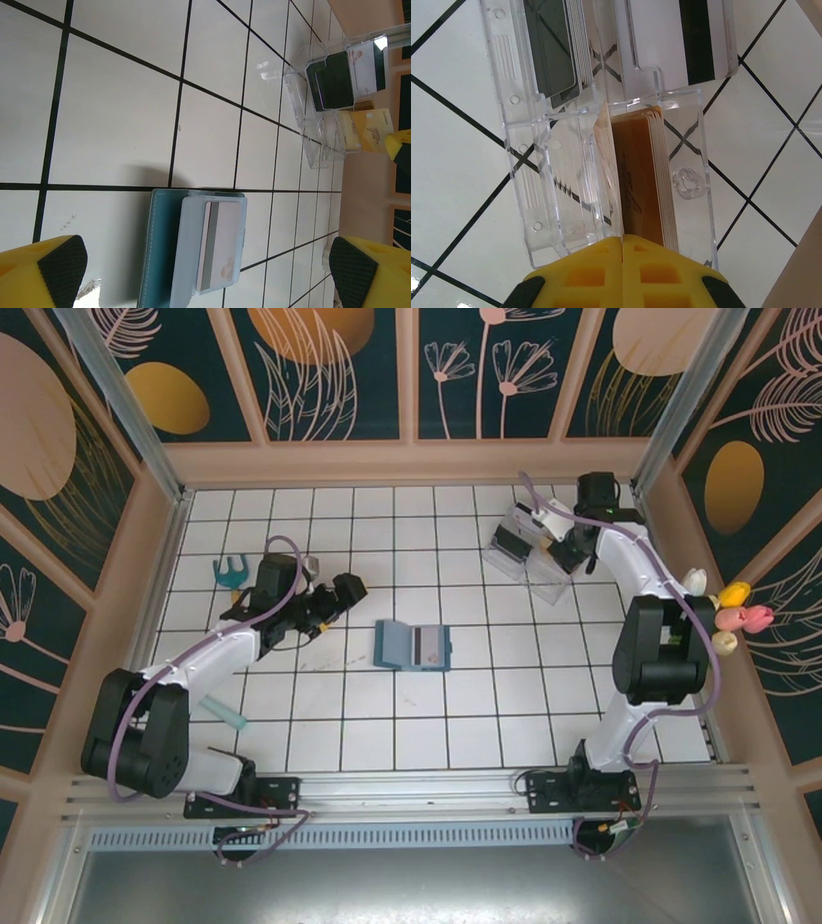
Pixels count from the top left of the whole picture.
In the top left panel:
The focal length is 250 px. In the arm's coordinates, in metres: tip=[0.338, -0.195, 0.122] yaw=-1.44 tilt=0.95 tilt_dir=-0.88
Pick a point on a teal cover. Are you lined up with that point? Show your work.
Teal cover: at (164, 250)
Spot straight below the gripper: (77, 205)
Offset right in the picture ≈ 0.058 m
Offset up in the picture ≈ -0.042 m
Picture right, in the arm's axes = (cos(yaw), sin(yaw)) = (cos(-1.44), sin(-1.44)) = (0.130, -0.991)
Picture up, in the arm's axes = (-sin(yaw), cos(yaw)) = (0.991, 0.130)
Move = offset right × picture right + offset up × picture up = 0.058 × (0.130, -0.991) + (-0.042) × (0.991, 0.130) = (-0.034, -0.063) m
Target = tip + move = (0.338, -0.195) + (-0.034, -0.063) = (0.304, -0.258) m
Distance to move = √((-0.034)² + (-0.063)²) = 0.072 m
Lined up (within 0.02 m)? 0.072 ≥ 0.02, so no
